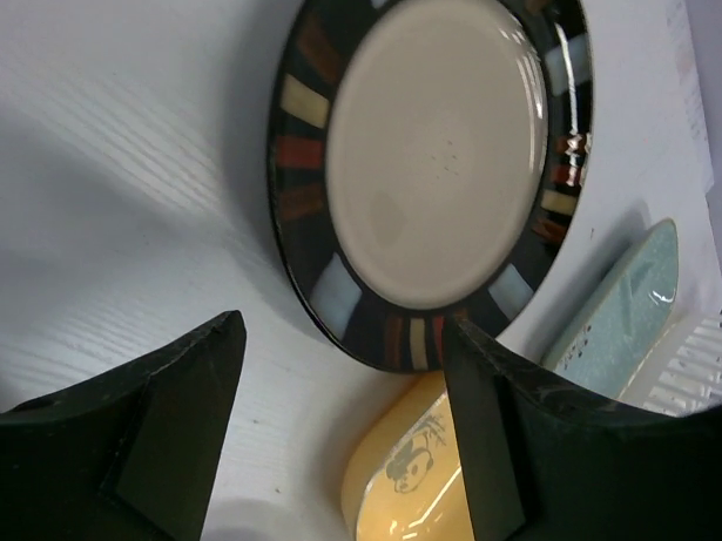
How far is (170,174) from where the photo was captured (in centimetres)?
16.8

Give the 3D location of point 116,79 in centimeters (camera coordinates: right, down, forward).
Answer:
(-8.1, -6.3, 15.1)

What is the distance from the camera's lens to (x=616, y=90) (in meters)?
0.348

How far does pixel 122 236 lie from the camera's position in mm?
164

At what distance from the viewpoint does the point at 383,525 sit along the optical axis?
301 mm

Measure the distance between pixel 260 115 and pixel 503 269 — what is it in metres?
0.175

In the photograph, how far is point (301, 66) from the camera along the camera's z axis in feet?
0.533

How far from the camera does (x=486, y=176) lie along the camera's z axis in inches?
10.61

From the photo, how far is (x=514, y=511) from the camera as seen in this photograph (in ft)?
0.253

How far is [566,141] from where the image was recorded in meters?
0.286

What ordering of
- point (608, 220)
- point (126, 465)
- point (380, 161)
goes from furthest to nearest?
1. point (608, 220)
2. point (380, 161)
3. point (126, 465)

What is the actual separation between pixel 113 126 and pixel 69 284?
0.056m

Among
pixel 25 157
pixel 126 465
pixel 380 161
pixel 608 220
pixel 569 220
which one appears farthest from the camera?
pixel 608 220

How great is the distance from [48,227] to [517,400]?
15.2 cm

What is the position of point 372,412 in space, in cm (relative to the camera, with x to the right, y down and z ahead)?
(0.7, 8.3, 26.9)

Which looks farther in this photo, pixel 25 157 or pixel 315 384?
pixel 315 384

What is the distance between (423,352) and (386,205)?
80mm

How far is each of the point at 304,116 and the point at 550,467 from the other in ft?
0.475

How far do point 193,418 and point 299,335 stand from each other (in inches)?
4.67

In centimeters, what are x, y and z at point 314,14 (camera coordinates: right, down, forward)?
(-1.6, -8.9, 15.9)

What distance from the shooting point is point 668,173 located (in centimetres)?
44.4

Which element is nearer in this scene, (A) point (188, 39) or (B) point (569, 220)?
(A) point (188, 39)
